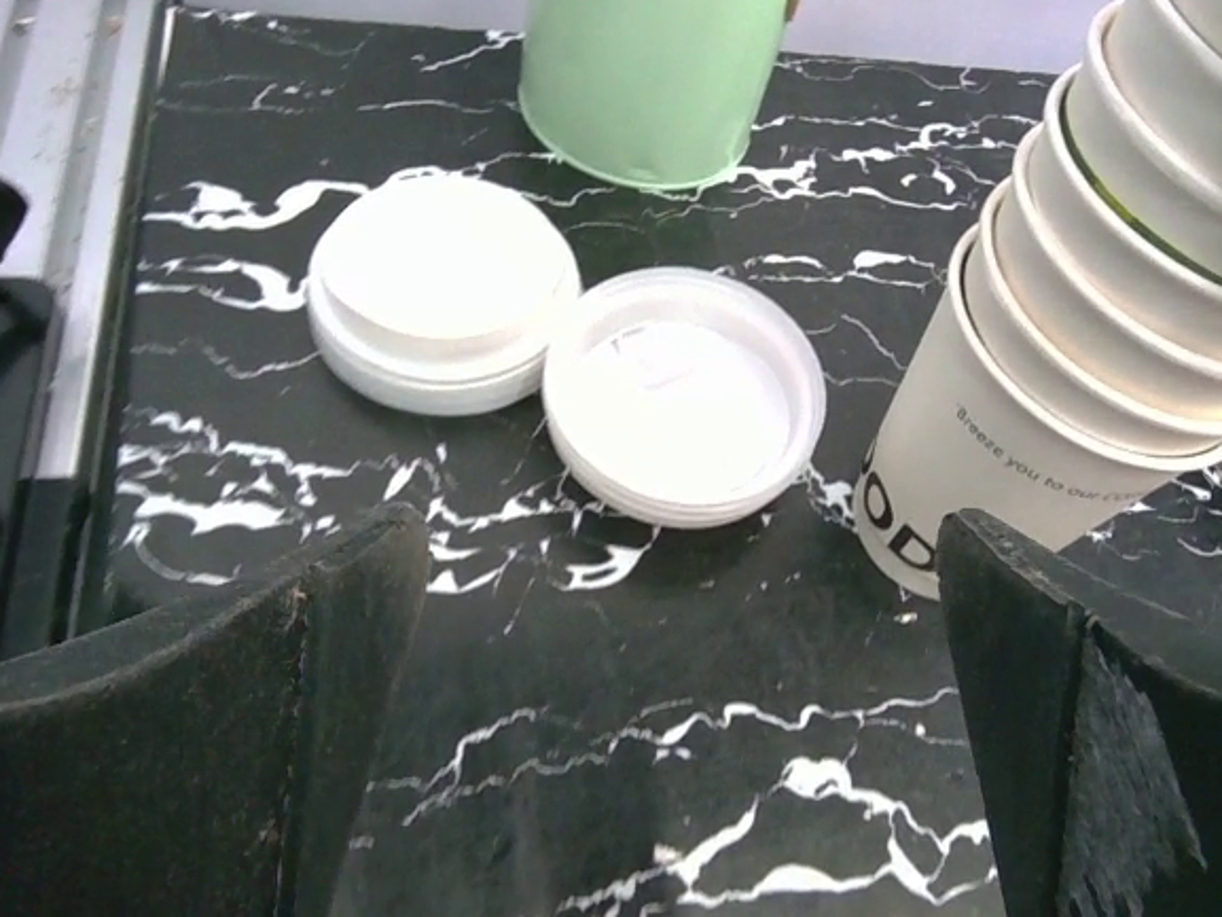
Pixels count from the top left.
distance from the green cup at x=661, y=49 to the table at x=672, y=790: 25.9 cm.
grip width for the white lids: 8.0 cm.
which farther the table vs the green cup: The green cup.
